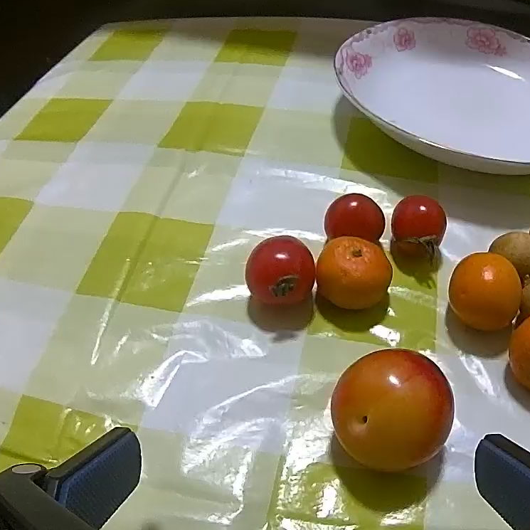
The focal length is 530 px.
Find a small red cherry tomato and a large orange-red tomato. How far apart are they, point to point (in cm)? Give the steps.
Small red cherry tomato: pixel (279, 267), depth ≈ 21.9 cm
Large orange-red tomato: pixel (393, 405), depth ≈ 17.1 cm
Difference across the image ≈ 6.4 cm
Depth difference = 21.9 - 17.1 = 4.8 cm
Distance = √(difference across the image² + depth difference²) = √(6.4² + 4.8²) = 8.0 cm
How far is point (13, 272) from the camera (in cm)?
24.2
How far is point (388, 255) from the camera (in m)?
0.258
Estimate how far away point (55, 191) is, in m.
0.279
